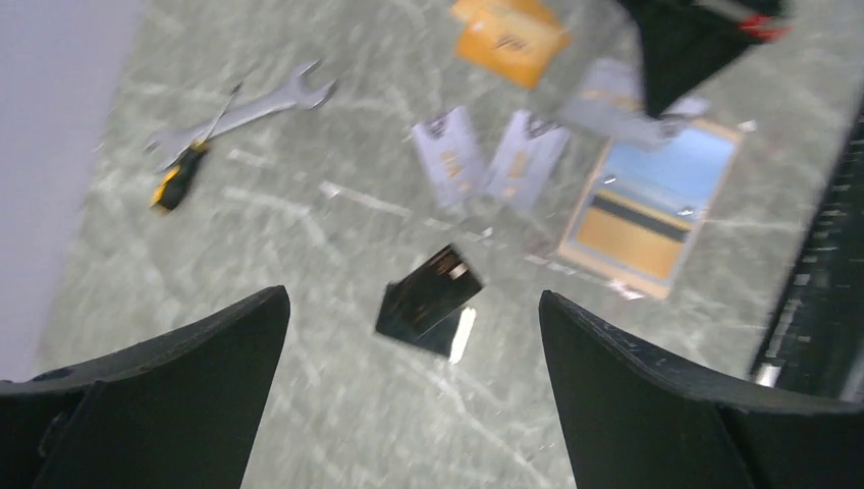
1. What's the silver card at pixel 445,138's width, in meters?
approx. 0.055m
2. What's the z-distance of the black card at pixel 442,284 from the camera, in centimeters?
approx. 42.7cm
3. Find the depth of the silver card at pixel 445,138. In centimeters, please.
approx. 42.9cm
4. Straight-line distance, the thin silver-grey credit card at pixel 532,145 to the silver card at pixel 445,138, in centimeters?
approx. 8.3cm
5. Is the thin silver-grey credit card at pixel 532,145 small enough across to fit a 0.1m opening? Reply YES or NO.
YES
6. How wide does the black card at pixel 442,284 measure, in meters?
approx. 0.053m
